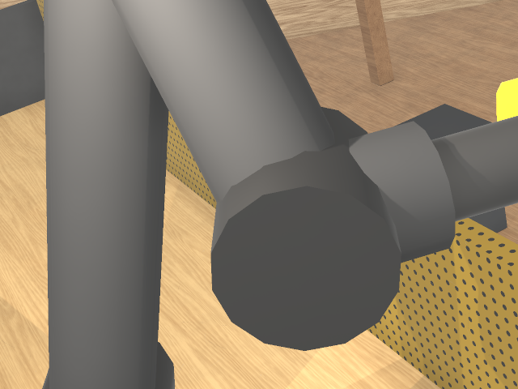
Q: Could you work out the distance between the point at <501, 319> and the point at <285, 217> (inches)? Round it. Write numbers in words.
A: Eleven inches.
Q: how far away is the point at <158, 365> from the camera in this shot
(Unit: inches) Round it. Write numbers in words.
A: Twenty-seven inches.
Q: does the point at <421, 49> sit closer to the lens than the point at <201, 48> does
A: No.
